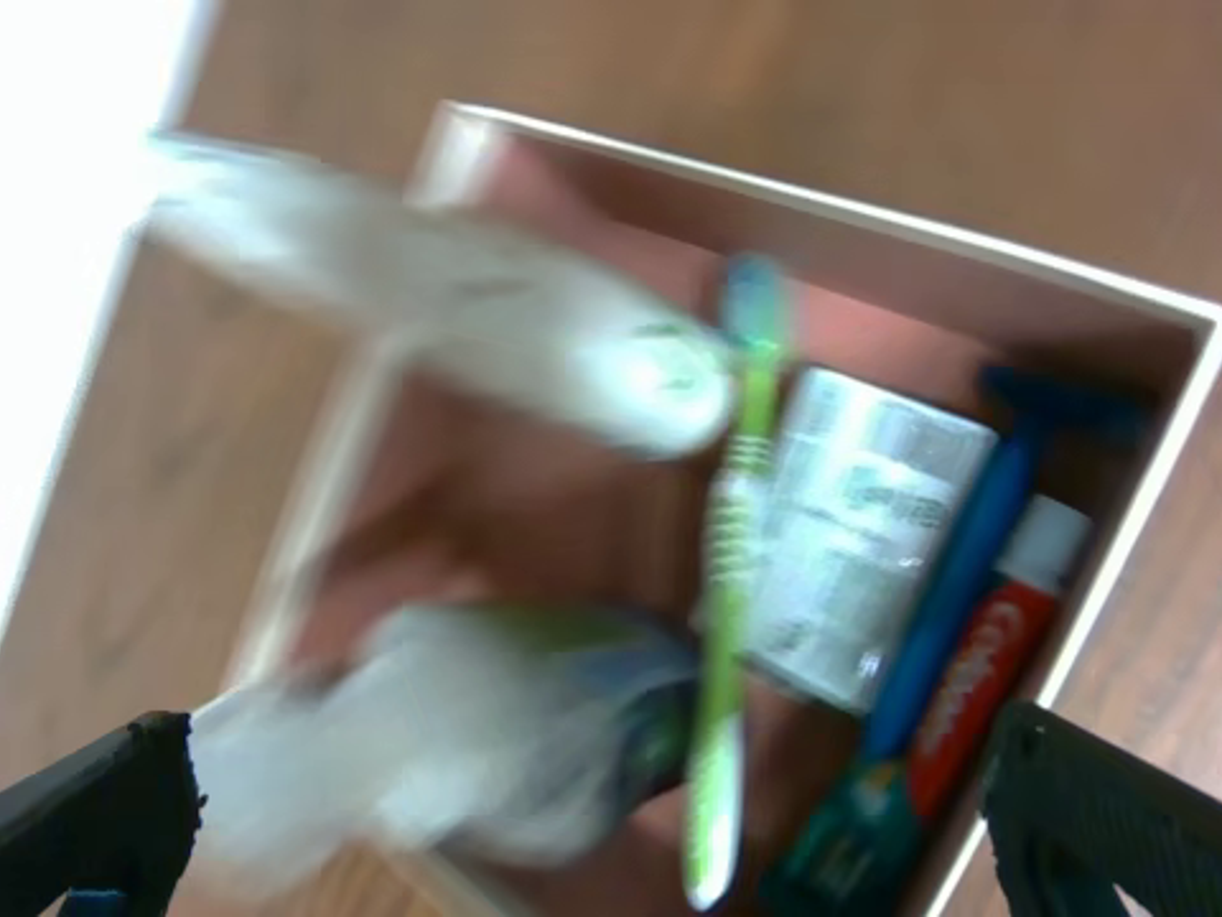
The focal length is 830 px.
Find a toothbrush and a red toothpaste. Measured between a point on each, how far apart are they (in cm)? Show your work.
Toothbrush: pixel (754, 319), depth ≈ 25.0 cm
Red toothpaste: pixel (1009, 622), depth ≈ 21.3 cm
Difference across the image ≈ 10.2 cm
Depth difference = 25.0 − 21.3 = 3.7 cm
Total distance = √(difference across the image² + depth difference²) = √(10.2² + 3.7²) = 10.9 cm
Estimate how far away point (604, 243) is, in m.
0.289
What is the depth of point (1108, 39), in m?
0.235
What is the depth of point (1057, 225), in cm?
23.7
